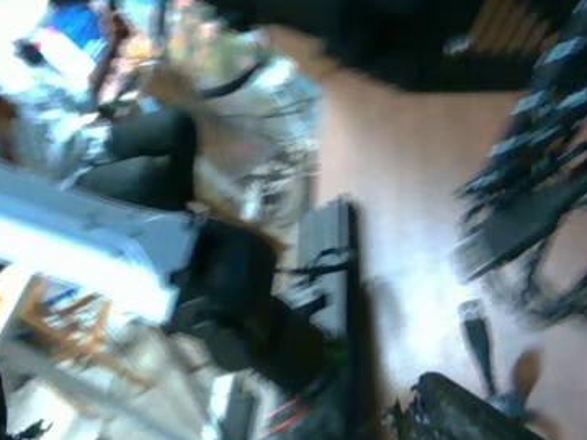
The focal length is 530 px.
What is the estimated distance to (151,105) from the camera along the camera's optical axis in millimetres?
2218

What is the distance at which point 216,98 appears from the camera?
8.508ft

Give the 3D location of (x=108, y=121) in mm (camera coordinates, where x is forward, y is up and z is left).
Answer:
(2039, 395, 742)

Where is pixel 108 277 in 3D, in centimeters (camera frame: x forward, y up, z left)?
(33.7, -3.8, 12.2)

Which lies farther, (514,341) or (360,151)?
(360,151)

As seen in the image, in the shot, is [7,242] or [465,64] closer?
[465,64]

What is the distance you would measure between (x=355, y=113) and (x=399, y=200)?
20.4 cm

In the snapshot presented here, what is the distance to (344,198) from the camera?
0.565m

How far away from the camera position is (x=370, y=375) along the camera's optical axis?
424mm

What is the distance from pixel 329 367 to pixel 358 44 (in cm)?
28.4

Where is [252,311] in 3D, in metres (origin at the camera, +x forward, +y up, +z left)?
(0.344, -0.059, 0.027)

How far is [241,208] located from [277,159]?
12.58 inches

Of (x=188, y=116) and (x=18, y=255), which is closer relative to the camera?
(x=18, y=255)

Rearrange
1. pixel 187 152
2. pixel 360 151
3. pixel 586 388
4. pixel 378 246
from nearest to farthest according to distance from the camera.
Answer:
1. pixel 586 388
2. pixel 378 246
3. pixel 360 151
4. pixel 187 152

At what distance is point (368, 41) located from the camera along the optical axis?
0.182 meters

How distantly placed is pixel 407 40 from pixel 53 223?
25.0cm

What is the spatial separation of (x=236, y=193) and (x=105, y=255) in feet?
8.221

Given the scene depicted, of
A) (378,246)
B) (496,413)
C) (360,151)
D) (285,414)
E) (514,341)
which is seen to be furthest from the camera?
(360,151)

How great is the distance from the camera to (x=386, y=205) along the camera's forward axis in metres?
0.537

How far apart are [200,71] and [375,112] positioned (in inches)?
82.14

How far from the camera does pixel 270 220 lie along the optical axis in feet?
8.489

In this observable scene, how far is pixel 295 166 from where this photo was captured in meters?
2.738

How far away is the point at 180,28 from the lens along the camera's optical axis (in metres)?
2.448
